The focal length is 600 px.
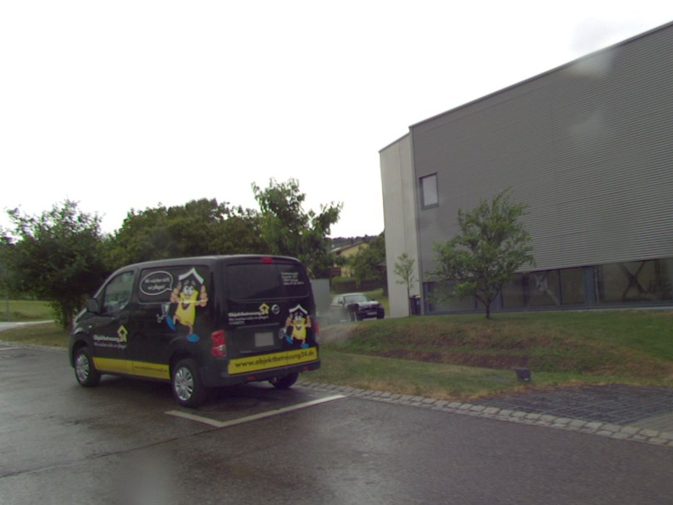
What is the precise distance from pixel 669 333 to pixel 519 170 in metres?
9.35

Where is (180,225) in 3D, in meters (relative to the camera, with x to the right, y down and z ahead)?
(-3.31, -0.55, 13.21)

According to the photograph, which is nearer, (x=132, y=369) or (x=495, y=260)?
(x=132, y=369)

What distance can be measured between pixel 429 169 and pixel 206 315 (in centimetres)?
1931

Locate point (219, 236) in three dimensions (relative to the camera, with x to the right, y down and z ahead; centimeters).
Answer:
(-256, -32, 1353)

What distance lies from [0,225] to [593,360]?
16.5m

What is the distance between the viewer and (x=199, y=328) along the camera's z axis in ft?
23.4

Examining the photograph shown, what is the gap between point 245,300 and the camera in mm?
7254

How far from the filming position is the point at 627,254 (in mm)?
17903

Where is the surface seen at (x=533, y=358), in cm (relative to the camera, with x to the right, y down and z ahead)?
(466, 243, 1362)

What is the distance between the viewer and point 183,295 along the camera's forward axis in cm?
753

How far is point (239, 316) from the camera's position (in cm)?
713

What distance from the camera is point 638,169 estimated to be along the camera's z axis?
17704mm

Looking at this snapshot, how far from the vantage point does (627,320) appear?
15394 millimetres

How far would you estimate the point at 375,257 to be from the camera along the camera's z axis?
216ft

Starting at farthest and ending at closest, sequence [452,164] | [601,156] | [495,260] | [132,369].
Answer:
1. [452,164]
2. [601,156]
3. [495,260]
4. [132,369]

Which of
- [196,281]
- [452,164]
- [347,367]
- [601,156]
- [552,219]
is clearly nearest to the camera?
[196,281]

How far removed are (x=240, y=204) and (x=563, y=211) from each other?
1125 centimetres

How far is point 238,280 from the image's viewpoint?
729 cm

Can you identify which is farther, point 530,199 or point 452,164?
point 452,164

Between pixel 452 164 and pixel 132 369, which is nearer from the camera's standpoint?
pixel 132 369

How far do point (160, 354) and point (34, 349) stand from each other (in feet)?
30.7

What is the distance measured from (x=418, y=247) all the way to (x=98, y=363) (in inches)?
717
